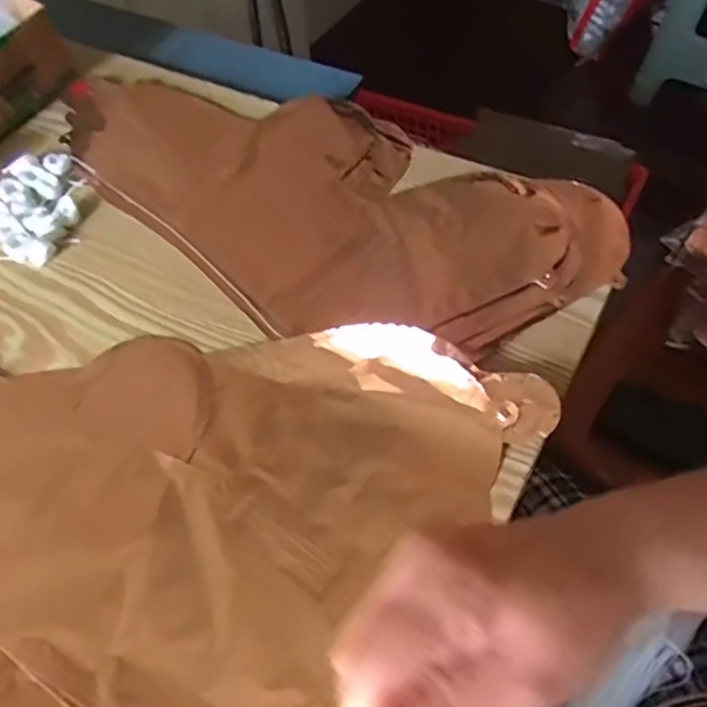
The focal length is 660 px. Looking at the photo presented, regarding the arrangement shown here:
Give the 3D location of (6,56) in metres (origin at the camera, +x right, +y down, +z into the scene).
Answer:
(-0.291, -0.249, 0.555)

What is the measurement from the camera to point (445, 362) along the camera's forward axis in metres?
0.40

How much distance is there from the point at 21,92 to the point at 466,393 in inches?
18.83

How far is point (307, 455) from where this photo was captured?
394 mm

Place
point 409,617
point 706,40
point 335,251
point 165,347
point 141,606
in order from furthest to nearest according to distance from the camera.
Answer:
point 706,40 > point 335,251 > point 165,347 > point 141,606 > point 409,617

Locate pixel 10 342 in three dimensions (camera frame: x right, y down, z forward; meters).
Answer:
(-0.240, -0.008, 0.464)

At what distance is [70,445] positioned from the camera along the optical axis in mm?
412

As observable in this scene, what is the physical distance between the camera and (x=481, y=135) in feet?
3.15

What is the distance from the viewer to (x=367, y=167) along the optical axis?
21.02 inches

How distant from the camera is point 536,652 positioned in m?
0.21

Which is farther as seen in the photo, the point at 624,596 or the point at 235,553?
the point at 235,553

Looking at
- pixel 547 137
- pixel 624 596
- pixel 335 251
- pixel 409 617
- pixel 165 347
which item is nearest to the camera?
pixel 409 617

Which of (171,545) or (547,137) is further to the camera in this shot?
(547,137)

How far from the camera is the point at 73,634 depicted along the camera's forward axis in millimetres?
348

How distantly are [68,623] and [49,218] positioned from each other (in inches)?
12.07

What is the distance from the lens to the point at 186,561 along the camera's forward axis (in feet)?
1.20

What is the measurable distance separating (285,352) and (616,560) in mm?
254

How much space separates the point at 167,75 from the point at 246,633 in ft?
1.68

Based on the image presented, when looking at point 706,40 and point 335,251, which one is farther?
point 706,40

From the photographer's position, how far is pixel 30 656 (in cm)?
34.3

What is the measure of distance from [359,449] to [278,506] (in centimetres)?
5.7

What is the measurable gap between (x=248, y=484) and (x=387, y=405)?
0.10 m

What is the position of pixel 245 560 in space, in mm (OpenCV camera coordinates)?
(-59, 113, 363)
